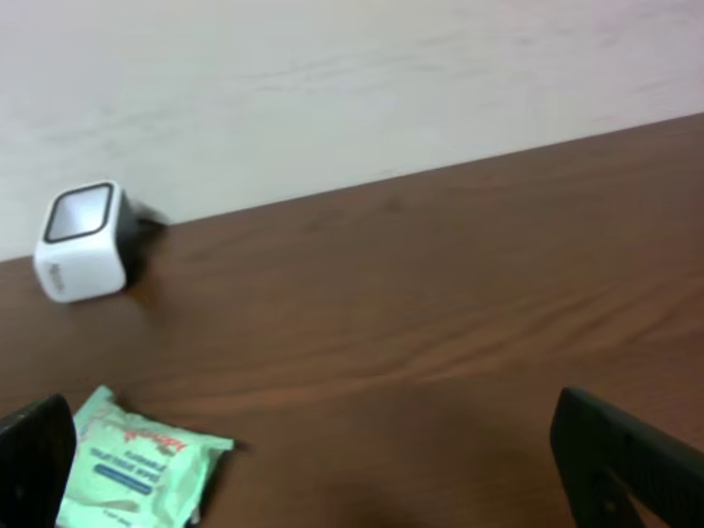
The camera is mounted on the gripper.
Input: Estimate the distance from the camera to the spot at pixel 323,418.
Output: 0.309m.
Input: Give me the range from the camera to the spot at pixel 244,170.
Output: 0.586m.
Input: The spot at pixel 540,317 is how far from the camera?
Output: 0.364m.
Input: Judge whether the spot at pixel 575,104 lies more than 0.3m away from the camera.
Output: Yes.
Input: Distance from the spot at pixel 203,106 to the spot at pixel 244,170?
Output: 0.090m.
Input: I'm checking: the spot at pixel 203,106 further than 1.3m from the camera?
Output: No.
